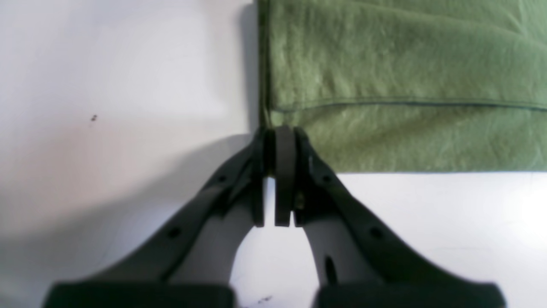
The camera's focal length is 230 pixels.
Please tell me whether pixel <43, 212> or the folded cloth at pixel <406, 64> is farther from the camera. folded cloth at pixel <406, 64>
Which is closest to the camera between pixel <299, 111> and pixel <536, 256>? pixel <299, 111>
is pixel <500, 123> nearer to camera compared to pixel <115, 43> No
How far off is pixel <247, 128> from whoever took this picture, in cm? Leave out the unit. 12.0
Pixel <79, 175> from the folded cloth at pixel <406, 64>, distance, in cm? Leave out the unit. 17.8
